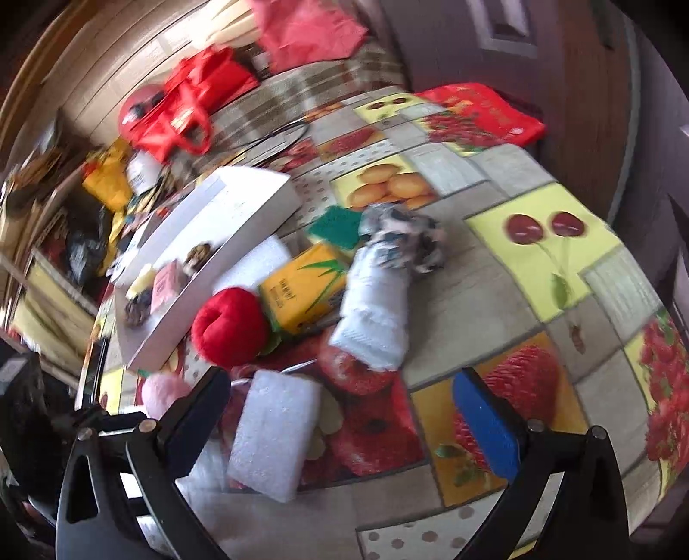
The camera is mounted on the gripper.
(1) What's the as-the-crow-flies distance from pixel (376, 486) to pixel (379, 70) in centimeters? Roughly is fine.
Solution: About 81 centimetres, straight-line.
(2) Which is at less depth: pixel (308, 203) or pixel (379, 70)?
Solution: Pixel (308, 203) is nearer the lens.
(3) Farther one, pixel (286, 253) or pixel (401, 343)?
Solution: I think pixel (286, 253).
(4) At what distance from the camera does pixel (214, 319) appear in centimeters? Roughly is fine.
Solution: I'd say 20 centimetres.
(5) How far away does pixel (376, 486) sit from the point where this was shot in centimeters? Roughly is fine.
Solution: I'd say 13 centimetres.
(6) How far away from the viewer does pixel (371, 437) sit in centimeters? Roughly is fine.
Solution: Roughly 15 centimetres.
